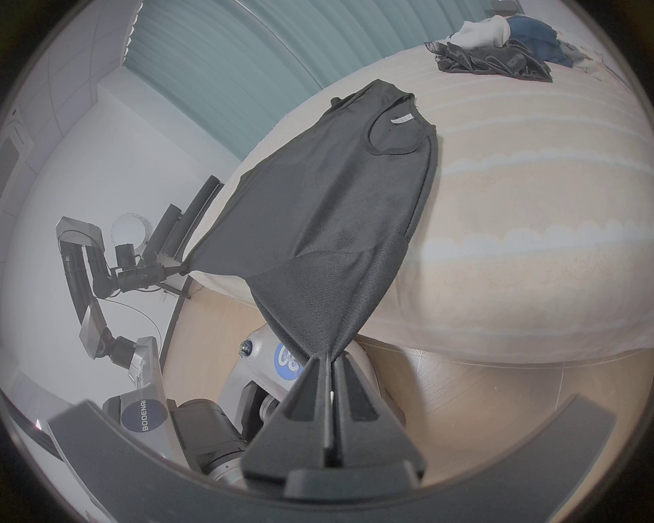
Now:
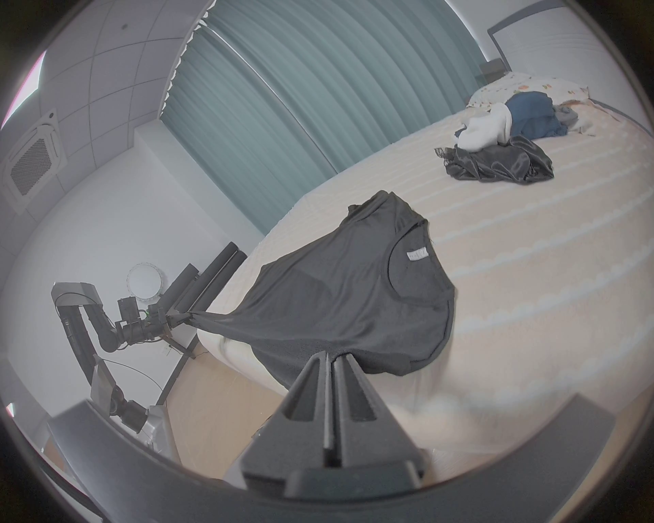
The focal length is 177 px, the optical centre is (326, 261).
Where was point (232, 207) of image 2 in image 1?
[209, 137]
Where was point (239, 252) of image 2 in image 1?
[220, 184]
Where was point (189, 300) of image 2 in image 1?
[175, 242]
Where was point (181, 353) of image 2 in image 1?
[177, 296]
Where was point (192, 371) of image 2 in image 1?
[189, 311]
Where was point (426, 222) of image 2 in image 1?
[413, 96]
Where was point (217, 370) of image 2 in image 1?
[211, 303]
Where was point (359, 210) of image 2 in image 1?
[343, 102]
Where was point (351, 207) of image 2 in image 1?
[333, 100]
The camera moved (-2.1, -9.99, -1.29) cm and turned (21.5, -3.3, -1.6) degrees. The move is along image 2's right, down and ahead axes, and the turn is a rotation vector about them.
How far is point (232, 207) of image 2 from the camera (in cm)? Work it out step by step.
Same point in image 1: (209, 137)
Lens distortion: too large to triangulate
Depth by eye ≈ 242.6 cm
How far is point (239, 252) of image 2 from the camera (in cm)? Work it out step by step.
Same point in image 1: (220, 184)
Lens distortion: too large to triangulate
Depth by eye ≈ 241.5 cm
